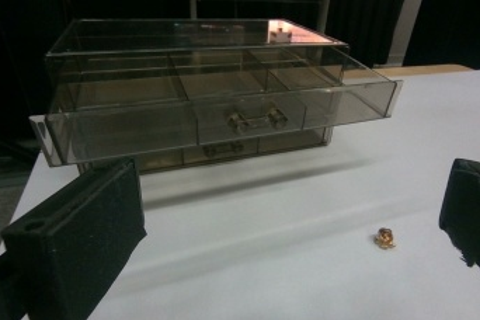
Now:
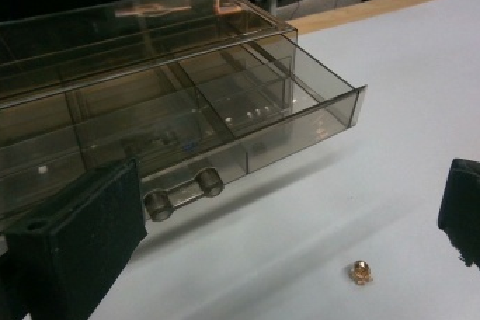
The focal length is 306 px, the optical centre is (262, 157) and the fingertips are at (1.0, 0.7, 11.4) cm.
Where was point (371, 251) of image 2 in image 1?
[396, 228]
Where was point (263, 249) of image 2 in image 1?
[300, 211]
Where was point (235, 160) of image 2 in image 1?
[295, 109]
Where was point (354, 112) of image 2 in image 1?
[389, 106]
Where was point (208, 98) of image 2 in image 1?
[273, 73]
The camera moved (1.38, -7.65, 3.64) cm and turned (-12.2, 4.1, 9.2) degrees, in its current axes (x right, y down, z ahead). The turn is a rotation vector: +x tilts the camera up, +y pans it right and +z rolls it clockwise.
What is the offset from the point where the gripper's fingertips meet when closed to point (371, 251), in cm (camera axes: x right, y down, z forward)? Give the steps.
In image 1: (396, 228)
Lens distortion: small
With the camera's turn undone = (396, 228) rotated by (12.2, -4.1, -9.2) degrees = (372, 141)
Shift in y = 141 - 251 = -110 px
Pixels from centre = 141 - 157 = -16 px
Depth = (focal length * move down - pixels from centre * move ahead) / shift = (306 * (-7.65) - (-16) * 3.64) / (-110) = (-2340.9 - (-58.24)) / (-110) = -2282.66 / (-110) = 20.8 cm
Right of the camera = (x - centre x) * depth / focal length = (371 - 262) * 20.8 / 306 = 7.4 cm
Down from the camera = (y - centre y) * depth / focal length = (251 - 157) * 20.8 / 306 = 6.4 cm
From the fingertips = (right, down, depth) - fingertips = (7.4, 6.4, 20.8) - (1.0, 0.7, 11.4) = (6.4, 5.7, 9.4) cm
Would closing now pinch that exact spot? no
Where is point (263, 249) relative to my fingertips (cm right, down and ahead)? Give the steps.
In image 1: (300, 211)
Lens distortion: small
With the camera's turn undone = (300, 211) rotated by (12.2, -4.1, -9.2) degrees = (280, 141)
Shift in y = 141 - 249 = -108 px
Pixels from centre = 141 - 157 = -16 px
Depth = (focal length * move down - pixels from centre * move ahead) / shift = (306 * (-7.65) - (-16) * 3.64) / (-108) = (-2340.9 - (-58.24)) / (-108) = -2282.66 / (-108) = 21.1 cm
Right of the camera = (x - centre x) * depth / focal length = (263 - 262) * 21.1 / 306 = 0.1 cm
Down from the camera = (y - centre y) * depth / focal length = (249 - 157) * 21.1 / 306 = 6.3 cm
From the fingertips = (right, down, depth) - fingertips = (0.1, 6.3, 21.1) - (1.0, 0.7, 11.4) = (-0.9, 5.6, 9.7) cm
Would closing now pinch that exact spot? no
